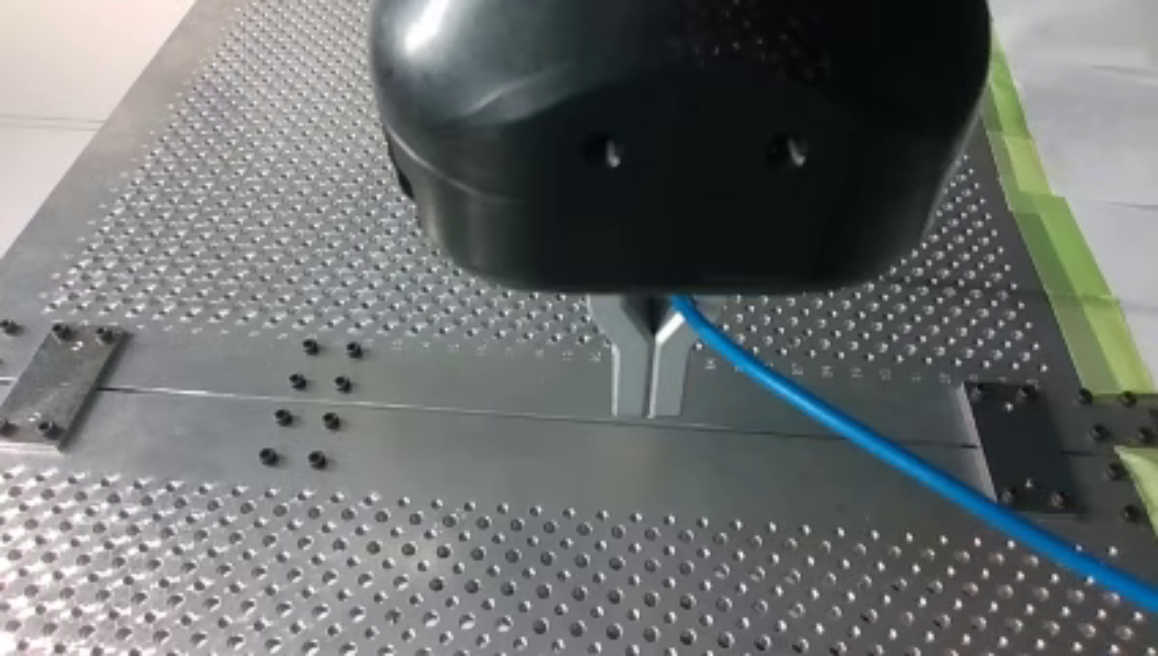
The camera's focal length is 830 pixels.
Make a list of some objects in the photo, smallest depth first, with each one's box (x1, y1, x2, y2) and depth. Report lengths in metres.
1. black metal bracket: [0, 323, 128, 451], 0.533 m
2. black metal bracket: [961, 383, 1082, 514], 0.536 m
3. green tape: [983, 36, 1155, 394], 0.603 m

